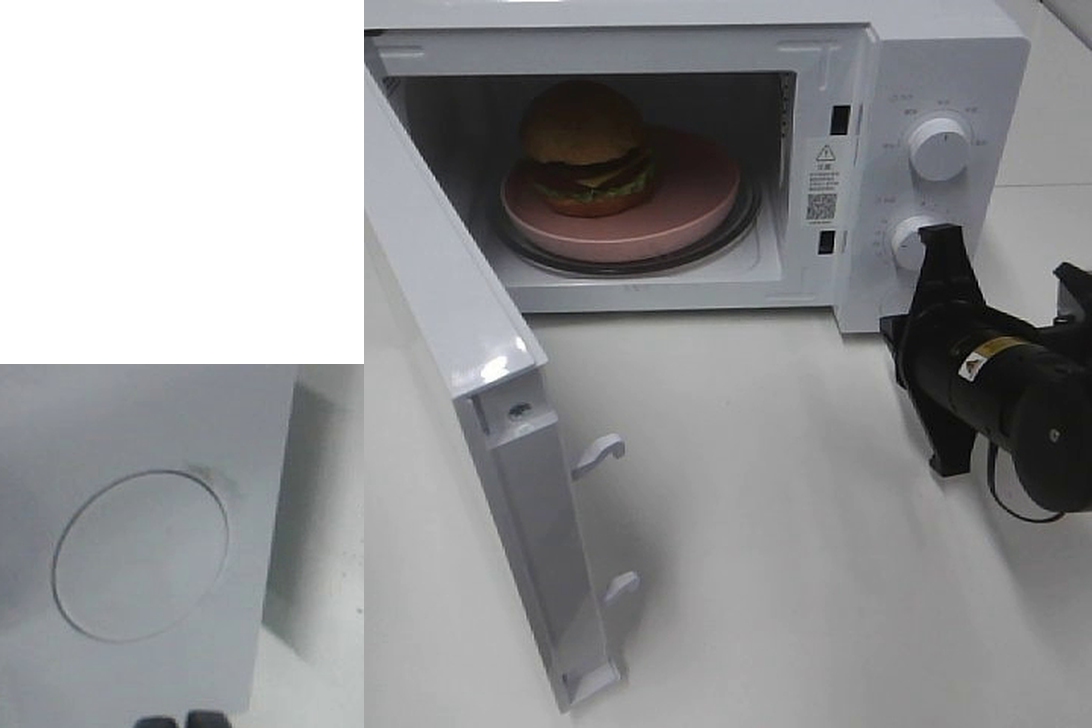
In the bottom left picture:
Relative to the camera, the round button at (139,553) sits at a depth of 145 mm.
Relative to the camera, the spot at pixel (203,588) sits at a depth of 157 mm.
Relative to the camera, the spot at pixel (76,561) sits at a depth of 139 mm.
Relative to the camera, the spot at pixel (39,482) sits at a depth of 129 mm.
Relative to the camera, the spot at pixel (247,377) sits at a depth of 140 mm.
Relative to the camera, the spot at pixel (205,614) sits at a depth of 160 mm.
